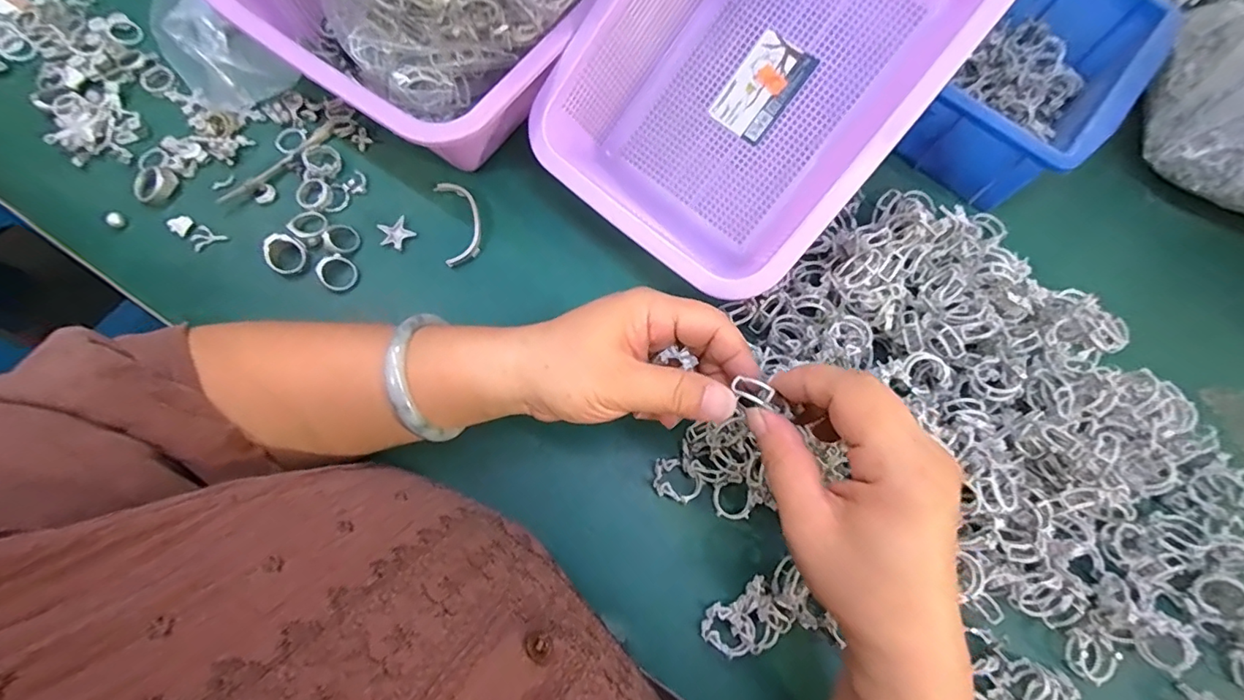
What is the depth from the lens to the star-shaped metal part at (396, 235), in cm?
37.4
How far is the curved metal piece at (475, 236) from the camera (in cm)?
36.9
